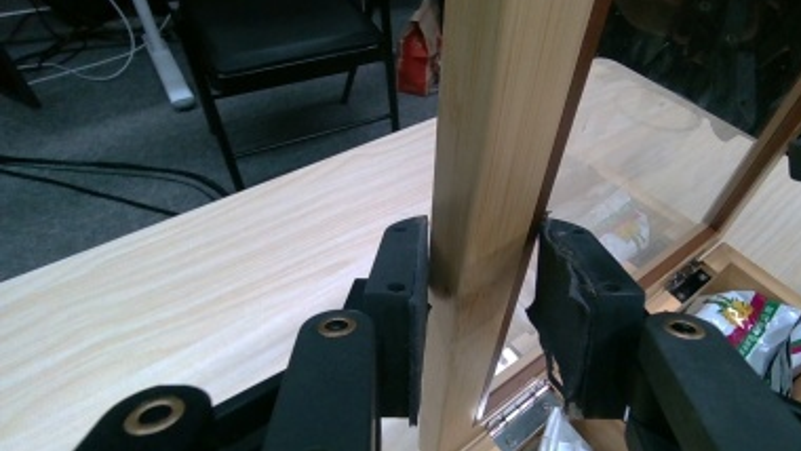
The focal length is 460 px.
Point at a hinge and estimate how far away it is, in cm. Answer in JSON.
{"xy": [517, 422], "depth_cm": 20.4}
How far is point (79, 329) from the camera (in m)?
0.291
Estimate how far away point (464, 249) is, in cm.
9.1
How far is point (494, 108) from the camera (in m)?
0.072
